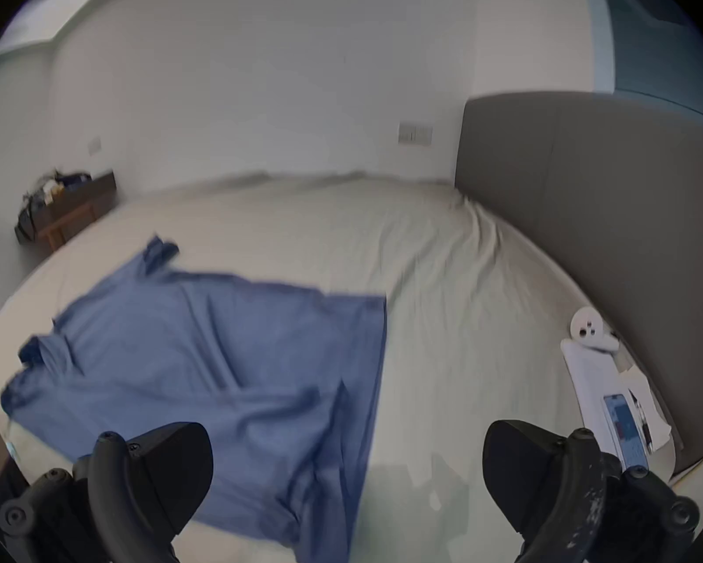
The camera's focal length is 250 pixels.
**Roughly how far is the surface at [356, 113] from the surface at [259, 178] in the actual scene, in inches?**
25.0

**The surface at [325, 455] is how far from the camera, in inches?**
8.1

**depth of the surface at [356, 113]
Report lengths in inches.**
43.8

**what is distance of the surface at [259, 178] to the camera
Report lengths in inches.**
50.3

**Distance of the surface at [469, 393] from the lens, in inches?**
10.5

**What is the distance between the camera and the surface at [169, 416], in inches?**
8.3

**Give an estimate of the distance between the surface at [325, 455] and the surface at [169, 416]. Report lengths in inches.**
7.6

**Guess how far the surface at [182, 111] is from the lens. Report lengths in inches.**
39.6

